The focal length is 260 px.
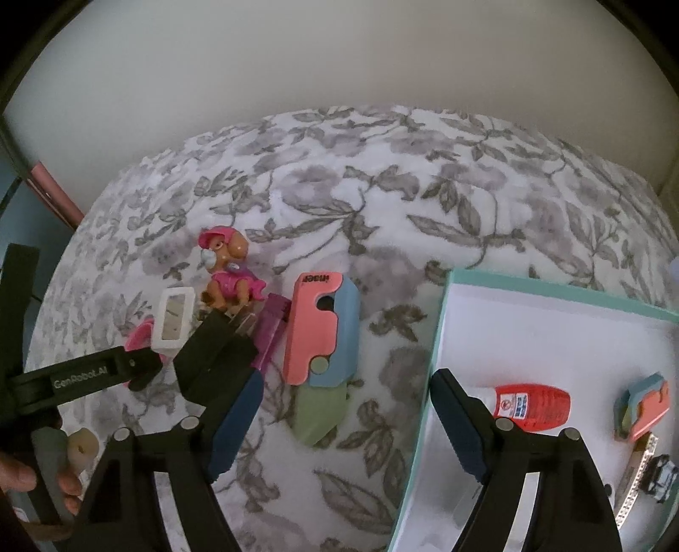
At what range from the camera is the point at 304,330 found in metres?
0.15

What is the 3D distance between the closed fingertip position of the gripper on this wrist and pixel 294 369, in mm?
30

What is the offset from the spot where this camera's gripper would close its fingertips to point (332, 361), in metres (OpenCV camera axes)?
(-0.008, -0.002, 0.011)

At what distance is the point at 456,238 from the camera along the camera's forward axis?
0.18 meters

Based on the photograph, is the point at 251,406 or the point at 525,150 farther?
the point at 525,150

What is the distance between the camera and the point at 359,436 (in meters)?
0.14

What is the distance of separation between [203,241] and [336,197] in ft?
0.38

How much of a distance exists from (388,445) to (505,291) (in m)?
0.12

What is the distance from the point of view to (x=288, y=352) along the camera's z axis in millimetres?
145

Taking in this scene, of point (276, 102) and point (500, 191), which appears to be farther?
point (276, 102)

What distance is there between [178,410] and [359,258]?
180 millimetres

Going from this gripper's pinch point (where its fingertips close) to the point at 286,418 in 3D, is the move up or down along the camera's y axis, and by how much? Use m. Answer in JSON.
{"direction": "down", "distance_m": 0.037}

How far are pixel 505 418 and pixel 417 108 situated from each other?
1.208ft

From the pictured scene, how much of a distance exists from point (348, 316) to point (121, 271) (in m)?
0.31

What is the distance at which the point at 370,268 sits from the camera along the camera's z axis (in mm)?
180

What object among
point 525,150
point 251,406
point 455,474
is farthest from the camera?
point 525,150

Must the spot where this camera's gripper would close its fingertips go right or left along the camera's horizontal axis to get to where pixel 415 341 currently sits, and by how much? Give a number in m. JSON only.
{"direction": "right", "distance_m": 0.042}

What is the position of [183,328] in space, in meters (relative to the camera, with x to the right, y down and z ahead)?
(-0.114, 0.021, 0.161)

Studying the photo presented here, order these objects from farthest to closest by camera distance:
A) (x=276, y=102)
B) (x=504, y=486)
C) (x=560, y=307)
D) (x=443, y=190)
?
(x=276, y=102) > (x=443, y=190) > (x=560, y=307) > (x=504, y=486)

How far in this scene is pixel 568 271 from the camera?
0.487ft

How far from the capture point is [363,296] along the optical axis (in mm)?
172

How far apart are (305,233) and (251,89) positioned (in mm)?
351

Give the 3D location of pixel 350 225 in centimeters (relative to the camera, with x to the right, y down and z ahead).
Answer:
(0.5, -5.7, 19.7)

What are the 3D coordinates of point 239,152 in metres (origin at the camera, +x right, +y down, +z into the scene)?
(-0.143, -0.200, 0.297)

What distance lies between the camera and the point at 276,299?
0.562ft

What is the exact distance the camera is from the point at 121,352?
4.21 inches

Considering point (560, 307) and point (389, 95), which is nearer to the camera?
point (560, 307)
